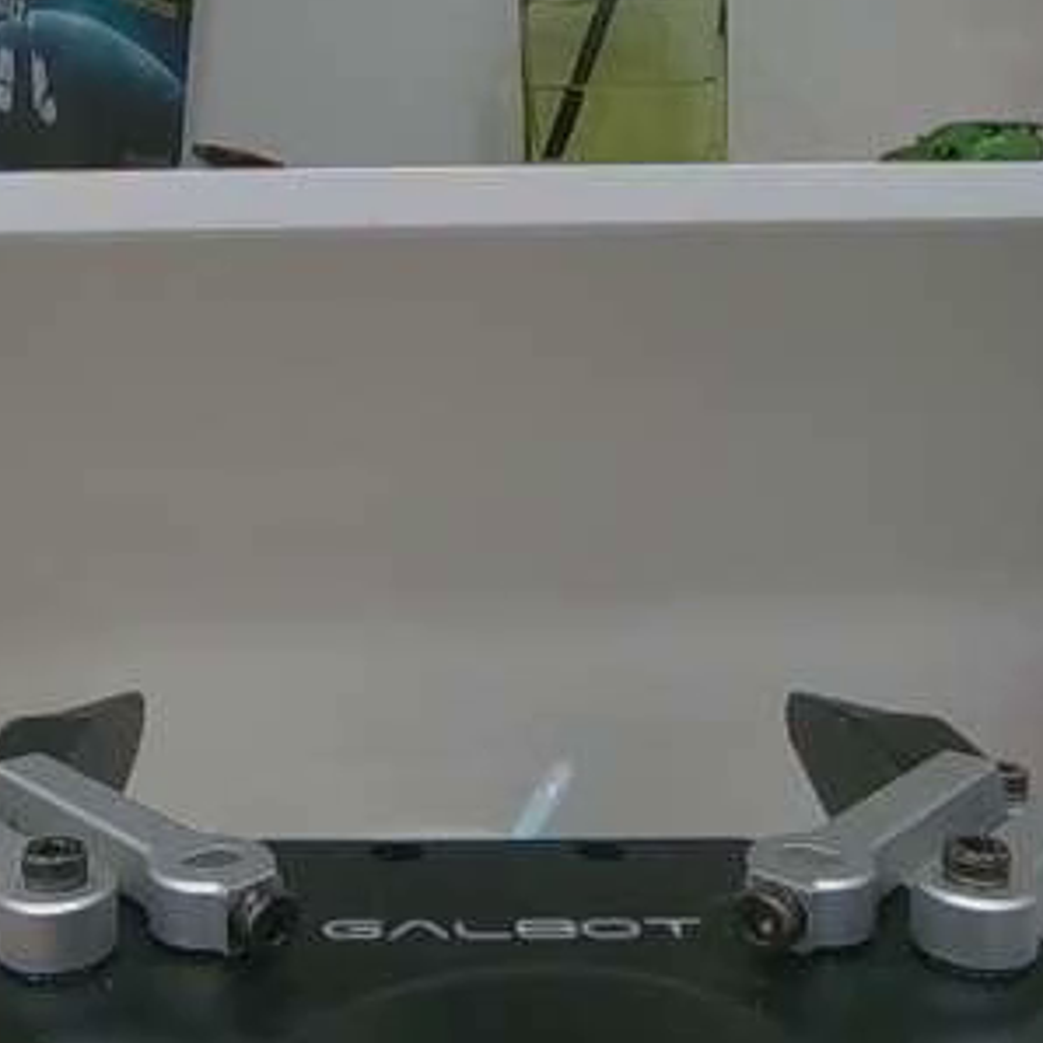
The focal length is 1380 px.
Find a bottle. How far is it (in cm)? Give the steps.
Pixel: (652, 103)
Edge pixels: (523, 40), (726, 40)
Span in pixels = 726 - 523 = 203 px
Real span ≈ 8.7 cm
Depth = focal length × real span / span in pixels = 1380 × 8.7 / 203 = 59.1 cm
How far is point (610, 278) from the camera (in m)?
0.671
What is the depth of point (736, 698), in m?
0.701
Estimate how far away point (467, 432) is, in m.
0.673
